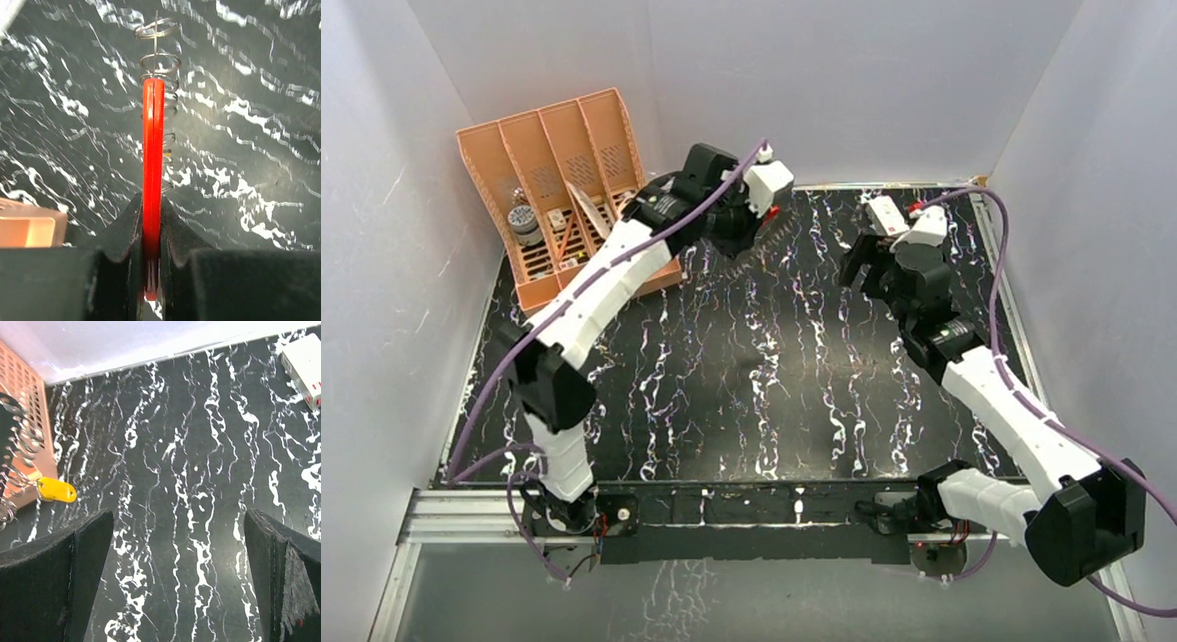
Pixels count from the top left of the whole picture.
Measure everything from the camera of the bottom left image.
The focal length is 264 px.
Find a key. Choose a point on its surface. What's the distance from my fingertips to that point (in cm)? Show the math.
Where the fingertips would meet: at (177, 513), depth ~ 14.9 cm
Key: at (57, 490), depth ~ 47.2 cm
Forward = object depth - fingertip depth = 47.2 - 14.9 = 32.3 cm
Right of the fingertips ~ -23.6 cm
Down from the fingertips ~ -0.5 cm
Straight-line distance = sqrt(forward**2 + right**2 + down**2) = sqrt(32.3**2 + (-23.6)**2 + (-0.5)**2) = 40.0 cm
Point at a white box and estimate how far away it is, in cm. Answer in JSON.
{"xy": [314, 378], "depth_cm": 38.5}
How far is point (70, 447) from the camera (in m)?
0.529
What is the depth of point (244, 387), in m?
0.459
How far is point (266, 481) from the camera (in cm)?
38.6
